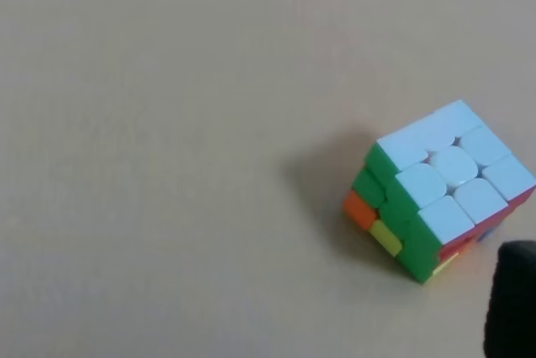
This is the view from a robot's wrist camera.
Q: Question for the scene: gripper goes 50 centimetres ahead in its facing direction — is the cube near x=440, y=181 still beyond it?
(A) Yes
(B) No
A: B
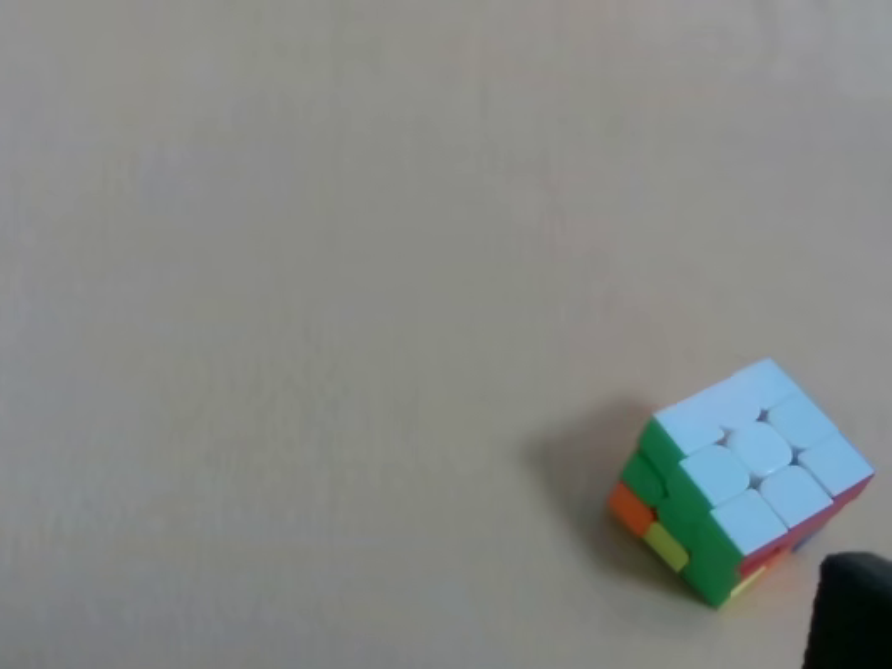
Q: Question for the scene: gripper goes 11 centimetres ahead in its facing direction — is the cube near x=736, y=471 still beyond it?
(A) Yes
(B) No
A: A
